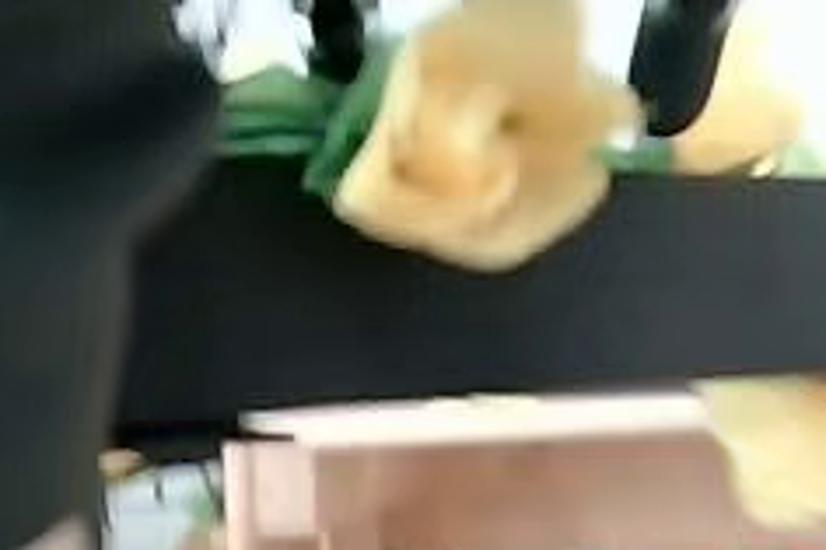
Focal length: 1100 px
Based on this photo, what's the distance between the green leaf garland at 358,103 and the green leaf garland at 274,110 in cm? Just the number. 1.1
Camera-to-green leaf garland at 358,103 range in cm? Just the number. 13.6
